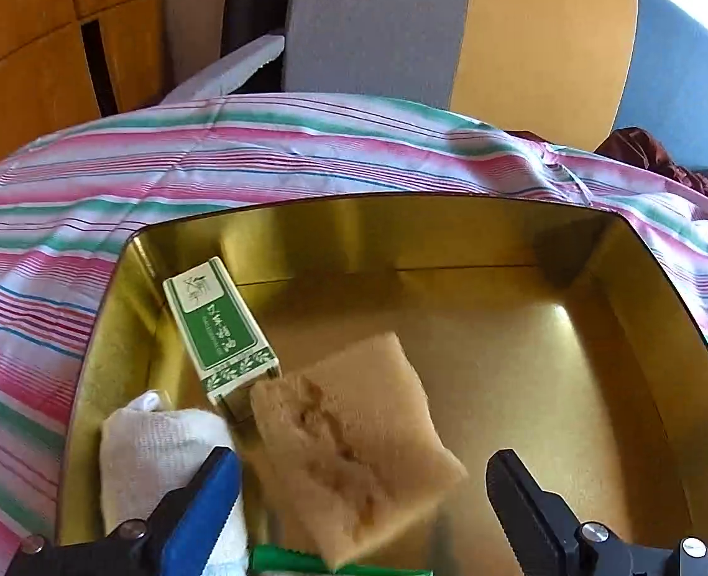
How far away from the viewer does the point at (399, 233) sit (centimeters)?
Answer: It's roughly 19.6 centimeters from the lens.
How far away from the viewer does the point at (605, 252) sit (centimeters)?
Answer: It's roughly 20.1 centimeters from the lens.
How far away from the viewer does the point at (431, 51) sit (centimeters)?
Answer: It's roughly 69.0 centimeters from the lens.
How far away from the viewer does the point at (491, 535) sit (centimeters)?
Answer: It's roughly 12.4 centimeters from the lens.
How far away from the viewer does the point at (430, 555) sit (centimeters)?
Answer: It's roughly 11.9 centimeters from the lens.
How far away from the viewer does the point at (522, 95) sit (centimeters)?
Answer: It's roughly 70.2 centimeters from the lens.
